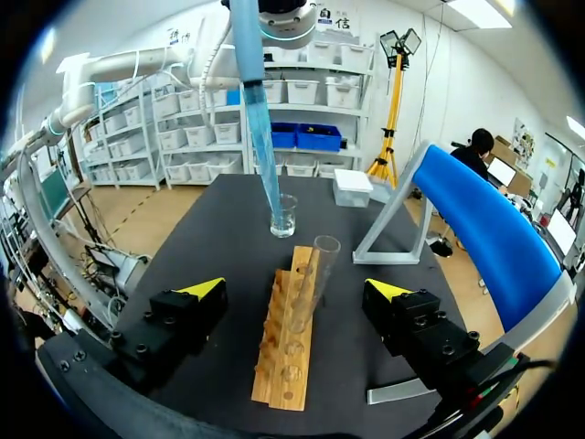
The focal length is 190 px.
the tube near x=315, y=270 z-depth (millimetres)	144
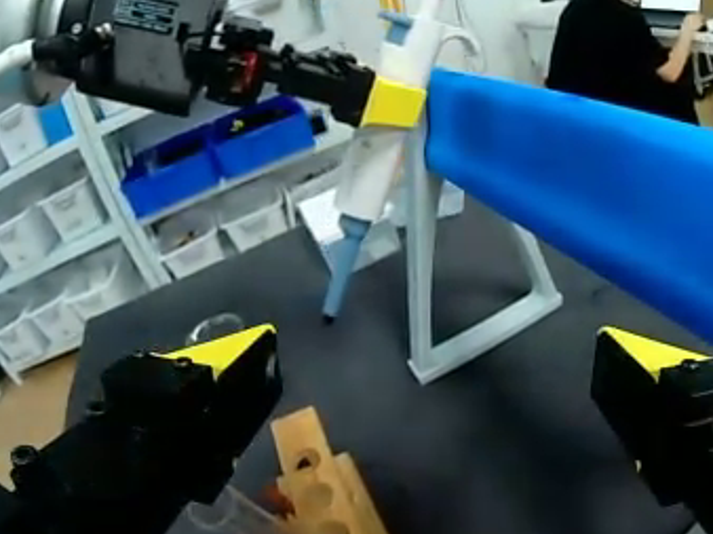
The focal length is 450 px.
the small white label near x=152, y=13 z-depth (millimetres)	157
